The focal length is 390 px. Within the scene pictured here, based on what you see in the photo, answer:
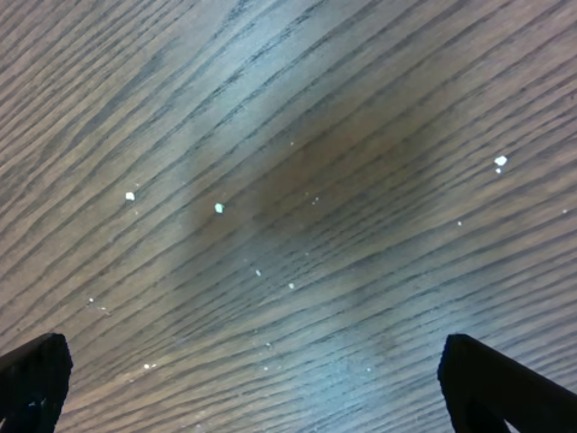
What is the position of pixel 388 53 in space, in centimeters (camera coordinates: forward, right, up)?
(15.6, 3.9, 6.4)

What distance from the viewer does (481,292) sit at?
18.3cm

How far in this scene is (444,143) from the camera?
6.49 inches

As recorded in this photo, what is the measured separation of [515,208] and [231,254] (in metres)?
0.123

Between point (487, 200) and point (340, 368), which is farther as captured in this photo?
point (340, 368)

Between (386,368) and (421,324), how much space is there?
0.095 feet

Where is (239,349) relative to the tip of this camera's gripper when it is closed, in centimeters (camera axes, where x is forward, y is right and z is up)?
(10.2, -1.5, -3.3)

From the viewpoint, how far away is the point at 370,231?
0.579 ft

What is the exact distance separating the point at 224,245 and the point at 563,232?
144mm

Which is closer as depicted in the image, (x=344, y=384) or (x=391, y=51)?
(x=391, y=51)

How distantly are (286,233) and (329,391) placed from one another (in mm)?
87

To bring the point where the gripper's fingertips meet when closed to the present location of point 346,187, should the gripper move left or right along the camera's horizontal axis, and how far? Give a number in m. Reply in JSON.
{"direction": "right", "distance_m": 0.034}

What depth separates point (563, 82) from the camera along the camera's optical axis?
0.515ft

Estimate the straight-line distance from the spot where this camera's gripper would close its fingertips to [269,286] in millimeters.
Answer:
92

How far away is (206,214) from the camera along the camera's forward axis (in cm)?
17.7

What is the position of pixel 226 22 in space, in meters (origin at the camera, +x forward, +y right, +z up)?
(0.154, -0.025, 0.078)

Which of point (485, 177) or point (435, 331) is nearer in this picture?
point (485, 177)

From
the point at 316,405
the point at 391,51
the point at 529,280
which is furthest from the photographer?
the point at 316,405

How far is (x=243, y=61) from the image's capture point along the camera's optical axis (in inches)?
6.23

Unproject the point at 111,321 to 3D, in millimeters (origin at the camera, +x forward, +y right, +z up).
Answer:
(196, -93, -55)

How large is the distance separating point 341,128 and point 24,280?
0.178 meters

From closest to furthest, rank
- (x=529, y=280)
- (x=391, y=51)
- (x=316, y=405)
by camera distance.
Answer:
(x=391, y=51) < (x=529, y=280) < (x=316, y=405)

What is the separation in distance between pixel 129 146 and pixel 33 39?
0.061m

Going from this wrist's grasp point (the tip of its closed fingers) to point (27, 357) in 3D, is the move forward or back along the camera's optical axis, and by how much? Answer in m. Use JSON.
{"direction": "back", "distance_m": 0.020}

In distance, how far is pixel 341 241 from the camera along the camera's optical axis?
178mm

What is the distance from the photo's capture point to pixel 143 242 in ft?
0.599

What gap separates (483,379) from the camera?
8.2 centimetres
